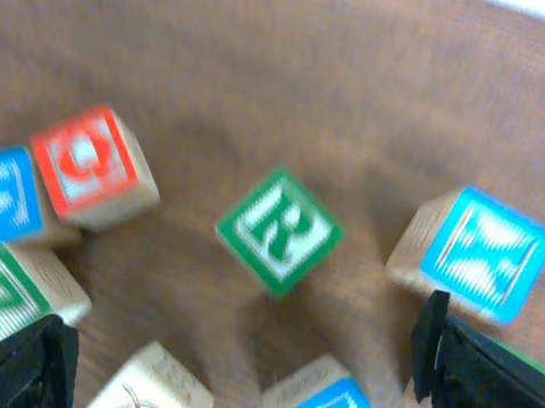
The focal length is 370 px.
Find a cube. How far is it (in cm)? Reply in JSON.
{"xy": [19, 287], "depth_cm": 11.9}
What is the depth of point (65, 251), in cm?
15.1
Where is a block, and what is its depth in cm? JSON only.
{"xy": [90, 159], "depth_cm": 12.4}
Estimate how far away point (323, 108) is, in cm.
15.4
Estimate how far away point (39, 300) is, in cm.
11.8
